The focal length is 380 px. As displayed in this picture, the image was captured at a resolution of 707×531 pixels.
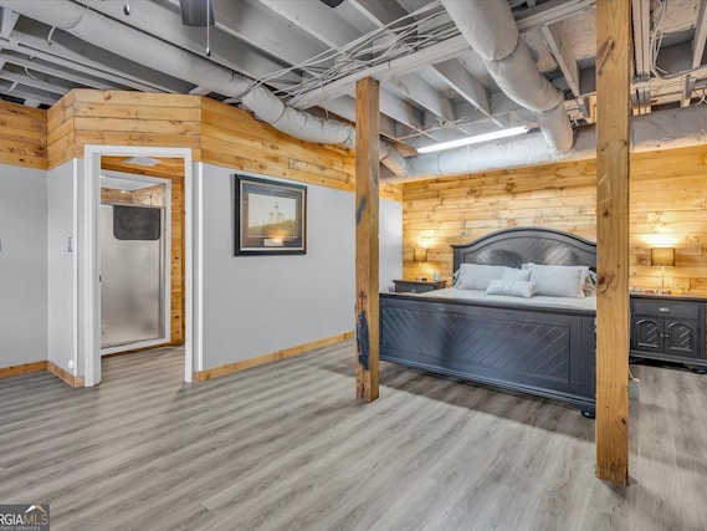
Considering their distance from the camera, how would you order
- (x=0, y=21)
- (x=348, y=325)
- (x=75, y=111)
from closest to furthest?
1. (x=0, y=21)
2. (x=75, y=111)
3. (x=348, y=325)

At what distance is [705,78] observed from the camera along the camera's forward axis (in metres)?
3.44

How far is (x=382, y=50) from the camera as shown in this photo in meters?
2.99

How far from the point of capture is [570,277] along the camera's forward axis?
14.2 ft

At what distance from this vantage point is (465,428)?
2737 millimetres

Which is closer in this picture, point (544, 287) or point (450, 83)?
point (450, 83)

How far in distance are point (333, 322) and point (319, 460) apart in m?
2.95

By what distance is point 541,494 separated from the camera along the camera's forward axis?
1.98 m

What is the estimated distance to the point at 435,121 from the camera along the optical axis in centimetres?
464

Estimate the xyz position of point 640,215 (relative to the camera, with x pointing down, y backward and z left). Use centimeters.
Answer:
(-61, -457, -351)

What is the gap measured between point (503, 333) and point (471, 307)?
35cm

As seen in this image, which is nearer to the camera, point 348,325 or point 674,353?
point 674,353

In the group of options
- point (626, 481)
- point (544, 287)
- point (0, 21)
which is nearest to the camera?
point (626, 481)

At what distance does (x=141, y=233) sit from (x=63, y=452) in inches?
126

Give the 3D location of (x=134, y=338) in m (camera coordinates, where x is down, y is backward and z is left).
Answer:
(0.95, -5.08, 2.82)

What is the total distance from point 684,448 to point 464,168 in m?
3.73

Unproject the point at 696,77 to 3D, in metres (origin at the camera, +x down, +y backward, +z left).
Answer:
(-1.69, -3.35, -3.10)

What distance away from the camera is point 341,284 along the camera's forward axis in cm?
538

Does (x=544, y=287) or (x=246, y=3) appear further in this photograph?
(x=544, y=287)

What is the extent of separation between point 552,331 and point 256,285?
295cm

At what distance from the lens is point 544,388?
305 cm

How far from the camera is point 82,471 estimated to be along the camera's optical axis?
2.26 m

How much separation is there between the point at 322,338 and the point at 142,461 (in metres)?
2.86
